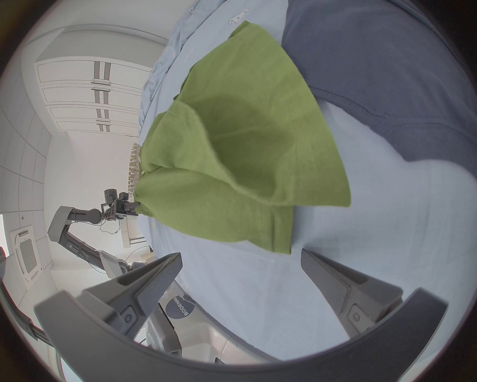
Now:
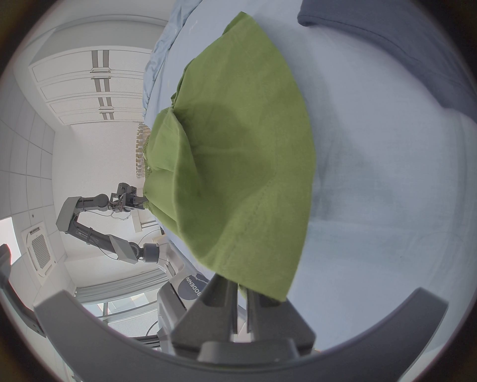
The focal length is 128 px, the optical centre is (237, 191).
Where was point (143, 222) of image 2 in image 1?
[132, 238]
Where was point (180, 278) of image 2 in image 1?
[167, 298]
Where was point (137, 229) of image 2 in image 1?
[125, 245]
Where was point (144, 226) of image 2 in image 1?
[132, 242]
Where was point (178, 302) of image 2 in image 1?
[166, 320]
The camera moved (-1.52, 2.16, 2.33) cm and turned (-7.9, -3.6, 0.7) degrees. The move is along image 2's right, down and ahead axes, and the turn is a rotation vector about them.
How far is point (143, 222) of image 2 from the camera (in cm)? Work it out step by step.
Same point in image 1: (132, 238)
Lens distortion: too large to triangulate
Depth by eye ≈ 281.3 cm
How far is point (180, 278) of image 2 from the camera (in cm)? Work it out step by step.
Same point in image 1: (167, 298)
Lens distortion: too large to triangulate
Depth by eye ≈ 27.7 cm
